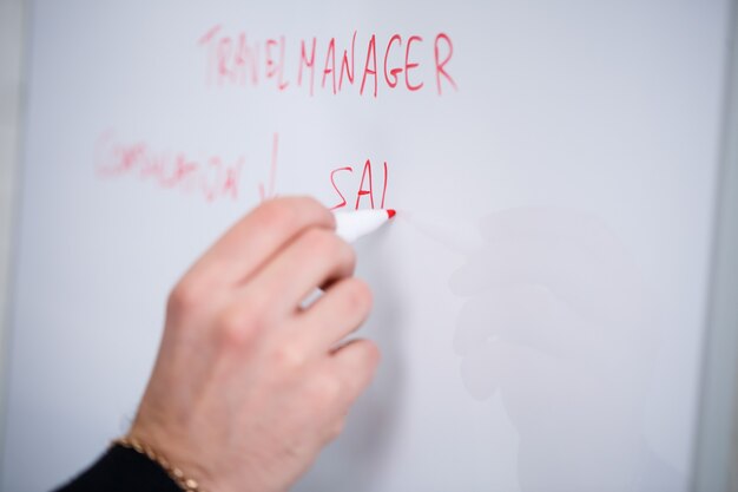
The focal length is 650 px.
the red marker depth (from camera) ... 30 cm.
